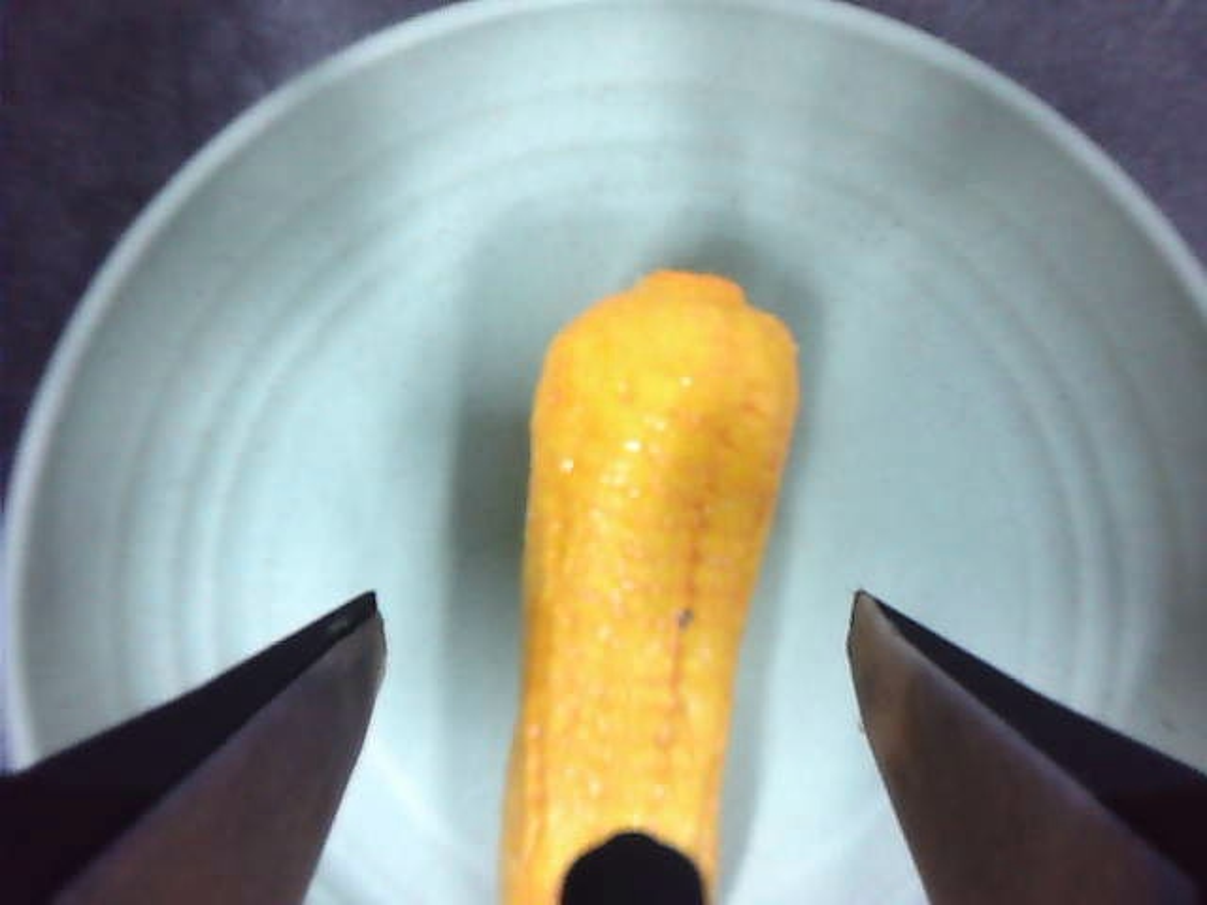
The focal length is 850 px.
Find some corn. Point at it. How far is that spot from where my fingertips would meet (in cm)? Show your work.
Where the fingertips would meet: at (617, 613), depth ≈ 13.4 cm
Corn: at (651, 568), depth ≈ 11.6 cm
Ahead = object depth − fingertip depth = 11.6 − 13.4 = -1.8 cm
Right of the fingertips ≈ 0.5 cm
Down from the fingertips ≈ -1.0 cm
Distance = √(ahead² + right² + down²) = √((-1.8)² + 0.5² + (-1.0)²) = 2.1 cm
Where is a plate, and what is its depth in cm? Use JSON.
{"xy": [229, 378], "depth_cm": 14.4}
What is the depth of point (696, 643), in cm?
11.8
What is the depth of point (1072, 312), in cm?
14.0
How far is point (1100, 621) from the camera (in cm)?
15.0
